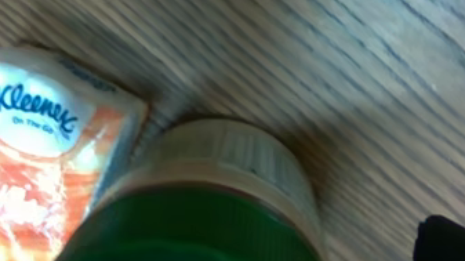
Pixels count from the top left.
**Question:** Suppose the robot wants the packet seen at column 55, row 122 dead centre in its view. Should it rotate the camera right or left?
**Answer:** left

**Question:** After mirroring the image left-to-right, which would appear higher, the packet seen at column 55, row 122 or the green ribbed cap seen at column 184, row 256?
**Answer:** the packet

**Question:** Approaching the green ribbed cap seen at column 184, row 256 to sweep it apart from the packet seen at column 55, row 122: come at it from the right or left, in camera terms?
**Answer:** left

